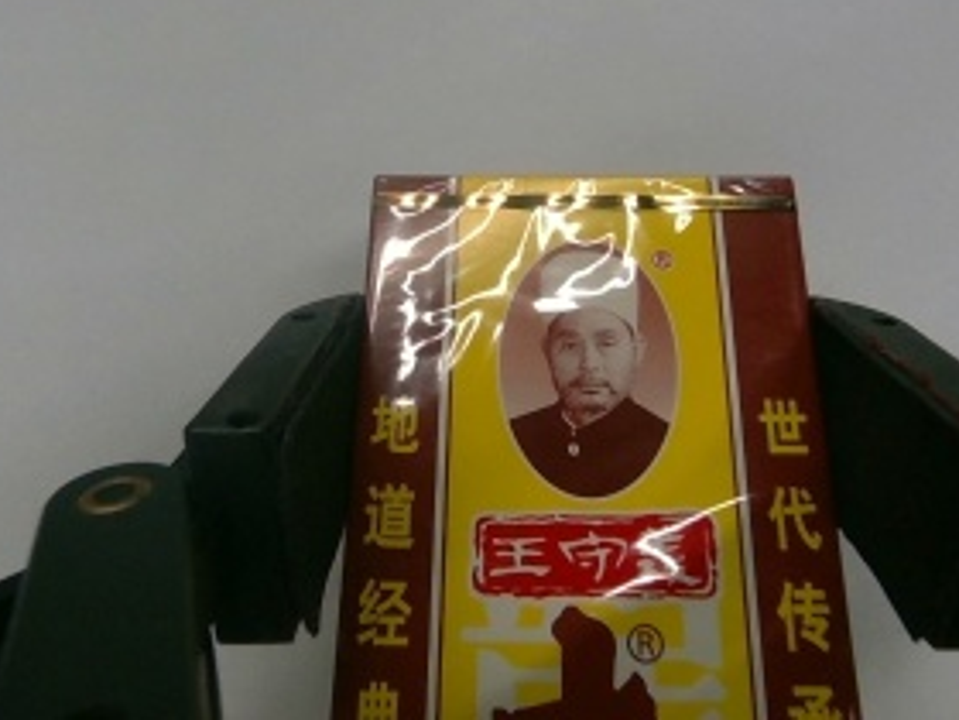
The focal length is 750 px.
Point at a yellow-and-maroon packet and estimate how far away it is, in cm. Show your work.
Position in the image: (594, 570)
Edges: (357, 449), (823, 449)
Apparent size = 823 − 357 = 466 px
Actual size ≈ 5.1 cm
Depth = focal length × actual size / apparent size = 750 × 5.1 / 466 = 8.2 cm
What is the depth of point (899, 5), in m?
0.150
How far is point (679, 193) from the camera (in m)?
0.090
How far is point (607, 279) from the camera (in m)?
0.087
